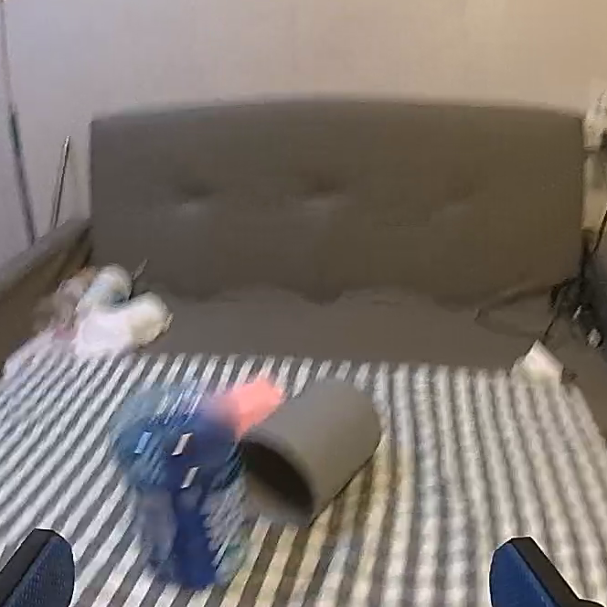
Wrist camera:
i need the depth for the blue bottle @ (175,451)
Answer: Maybe 27.5 centimeters.
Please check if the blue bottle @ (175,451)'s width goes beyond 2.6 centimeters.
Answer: yes
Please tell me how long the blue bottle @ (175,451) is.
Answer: It's about 11.6 centimeters long.
